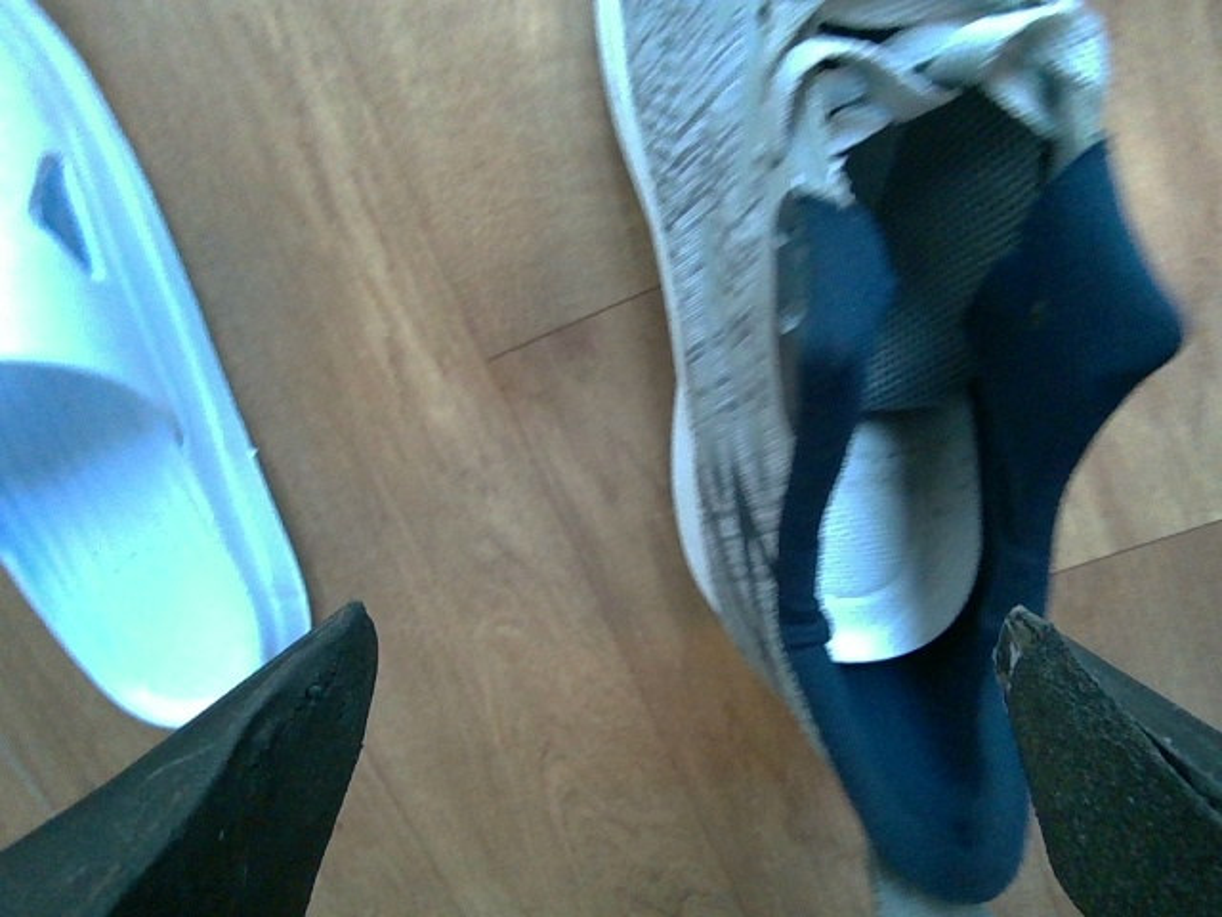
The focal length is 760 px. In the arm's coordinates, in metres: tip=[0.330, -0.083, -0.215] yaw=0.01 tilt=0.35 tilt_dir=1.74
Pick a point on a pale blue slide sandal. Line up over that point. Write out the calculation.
Pale blue slide sandal: at (117, 440)
Spot straight below the gripper: (658, 462)
Error right in the image ≈ -0.162 m
Error up in the image ≈ 0.004 m
Image right, in the arm's axes = (cos(yaw), sin(yaw)) = (cos(0.01), sin(0.01)) = (1.000, 0.010)
Image up, in the arm's axes = (-sin(yaw), cos(yaw)) = (-0.010, 1.000)
Move = error right × image right + error up × image up = -0.162 × (1.000, 0.010) + 0.004 × (-0.010, 1.000) = (-0.162, 0.002) m
New position = tip + move = (0.330, -0.083) + (-0.162, 0.002) = (0.168, -0.081) m
Distance to move = √((-0.162)² + 0.002²) = 0.162 m
Lined up to begin with (within 0.02 m)? 0.162 ≥ 0.02, so no
